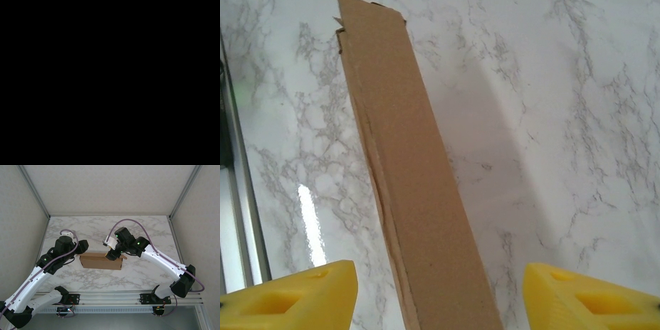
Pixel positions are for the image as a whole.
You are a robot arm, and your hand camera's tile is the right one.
[request] camera-to-pixel (625, 259) minus camera-to-box at (418, 187) in centimetres?
[reply] 15.6
[request] How much distance separates the camera from pixel (456, 198) in centimetres?
[reply] 16.8
[request] How far is pixel (456, 198) to the box at (418, 187) in centimetres?
[reply] 2.5
[request] How do pixel (588, 117) and pixel (283, 287) compare, which is closer to the camera?
[reply] pixel (283, 287)
[request] Is it the case that pixel (401, 41) lies farther from the camera than pixel (605, 105)? (Y/N)
[reply] N
[request] Depth of pixel (315, 309) from the viewer in centimetres?
[reply] 6.5
